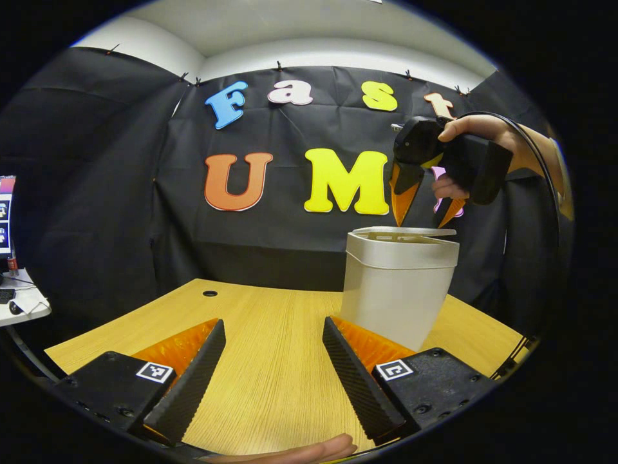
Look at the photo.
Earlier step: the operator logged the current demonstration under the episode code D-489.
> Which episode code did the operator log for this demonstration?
The operator logged it under episode code D-489.
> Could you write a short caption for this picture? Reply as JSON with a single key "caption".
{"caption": "A gripper's view of a wooden table with a pale bin, in front of a black backdrop with colorful letters"}
> Pixel column 175, row 239 or the bin at pixel column 397, row 289, which one's closer? Format: JSON
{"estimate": "bin at pixel column 397, row 289"}
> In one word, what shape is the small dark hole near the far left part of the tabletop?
Oval
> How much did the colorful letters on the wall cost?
The photo can't show what the letters cost.
